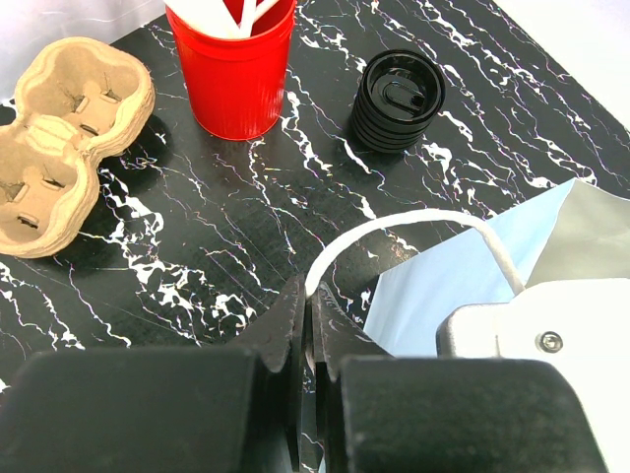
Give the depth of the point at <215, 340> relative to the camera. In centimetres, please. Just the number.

38.2

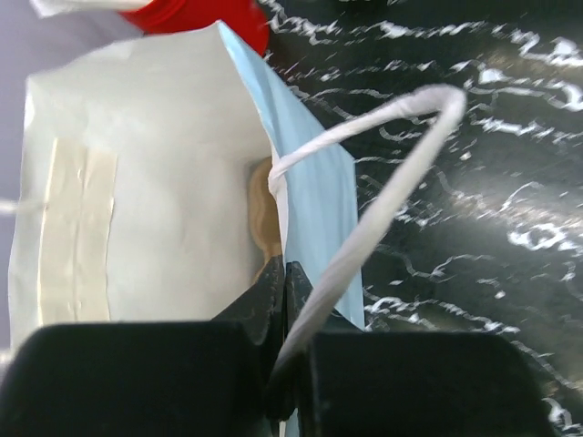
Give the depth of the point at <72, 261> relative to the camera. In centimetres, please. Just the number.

26.8

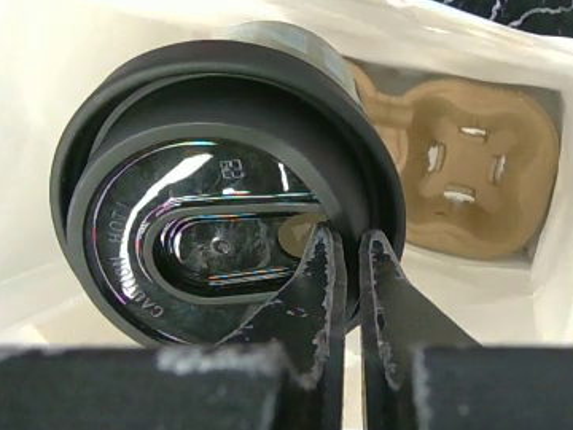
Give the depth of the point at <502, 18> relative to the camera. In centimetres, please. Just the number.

39.1

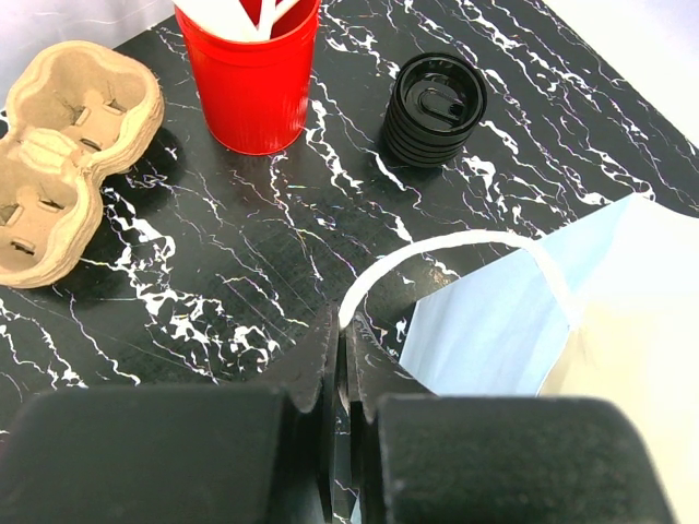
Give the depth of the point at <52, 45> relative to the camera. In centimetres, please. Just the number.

39.2

